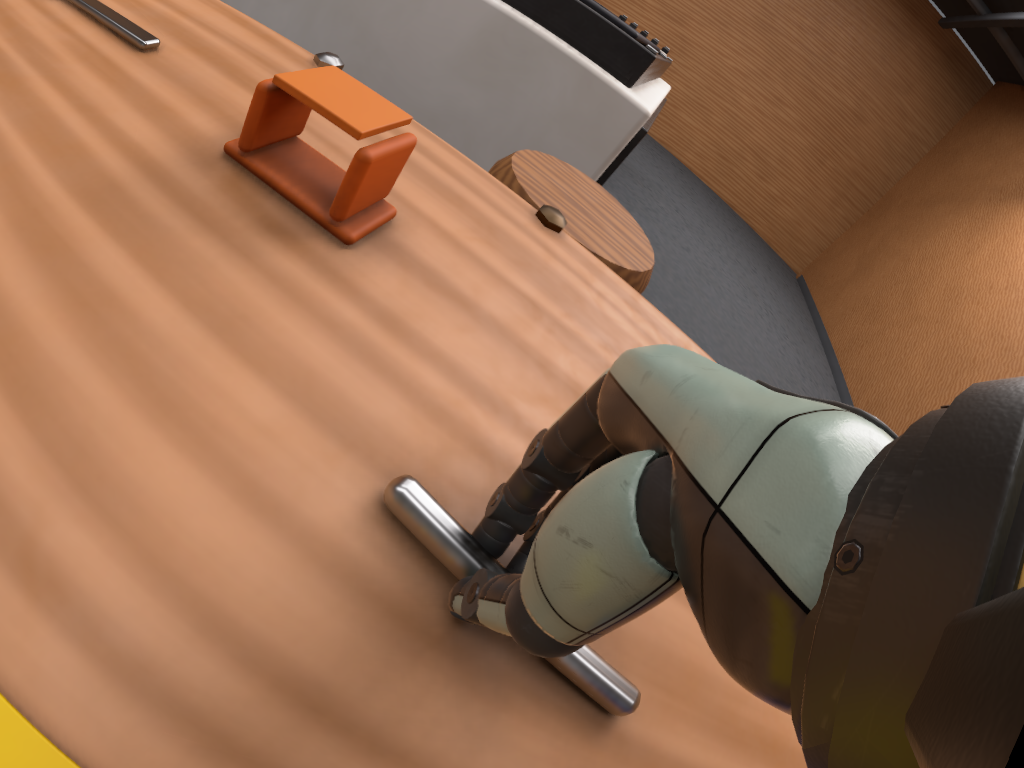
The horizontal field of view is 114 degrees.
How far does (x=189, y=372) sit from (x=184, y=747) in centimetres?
12.5

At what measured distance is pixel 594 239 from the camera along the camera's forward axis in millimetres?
847

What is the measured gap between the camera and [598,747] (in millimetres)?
161

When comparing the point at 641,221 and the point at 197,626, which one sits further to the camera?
the point at 641,221

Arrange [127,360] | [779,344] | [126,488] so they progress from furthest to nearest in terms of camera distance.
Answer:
[779,344], [127,360], [126,488]

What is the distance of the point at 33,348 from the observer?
0.125 meters

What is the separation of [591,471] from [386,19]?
1898 millimetres

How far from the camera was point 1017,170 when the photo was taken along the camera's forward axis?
251.4 cm

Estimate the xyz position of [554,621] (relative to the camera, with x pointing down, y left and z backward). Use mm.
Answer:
(50, -9, -100)

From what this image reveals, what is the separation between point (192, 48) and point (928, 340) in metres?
4.151

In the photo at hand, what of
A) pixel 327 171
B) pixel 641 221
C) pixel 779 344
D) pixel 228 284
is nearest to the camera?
pixel 228 284

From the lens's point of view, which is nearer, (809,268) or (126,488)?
(126,488)

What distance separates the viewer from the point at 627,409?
113 millimetres

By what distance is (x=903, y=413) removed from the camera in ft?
9.060

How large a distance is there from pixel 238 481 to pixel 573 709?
0.478 feet

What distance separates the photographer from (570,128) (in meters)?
1.535

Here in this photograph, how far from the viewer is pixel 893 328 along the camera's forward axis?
330.2 cm

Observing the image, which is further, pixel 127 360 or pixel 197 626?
pixel 127 360

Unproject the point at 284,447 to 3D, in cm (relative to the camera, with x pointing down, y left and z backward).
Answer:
(2.2, 8.0, -16.8)

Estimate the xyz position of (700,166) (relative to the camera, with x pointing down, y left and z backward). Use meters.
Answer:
(-2.456, -2.129, -5.199)

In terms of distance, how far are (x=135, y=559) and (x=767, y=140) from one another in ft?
20.098

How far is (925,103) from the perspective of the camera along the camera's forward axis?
3759 millimetres

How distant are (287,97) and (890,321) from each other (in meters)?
4.502
